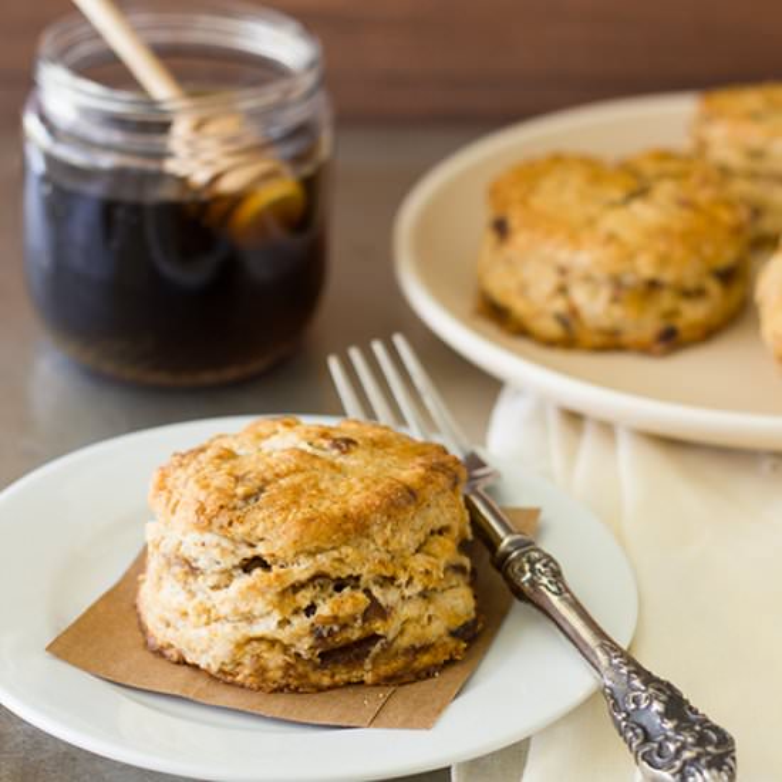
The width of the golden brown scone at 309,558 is 6.3 cm.
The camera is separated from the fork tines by 52.9 cm.
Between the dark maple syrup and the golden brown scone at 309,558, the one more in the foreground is the golden brown scone.
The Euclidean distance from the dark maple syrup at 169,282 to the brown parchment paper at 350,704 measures 15.7 cm.
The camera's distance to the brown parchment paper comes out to 43.7 cm.
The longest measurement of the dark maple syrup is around 7.4 cm.
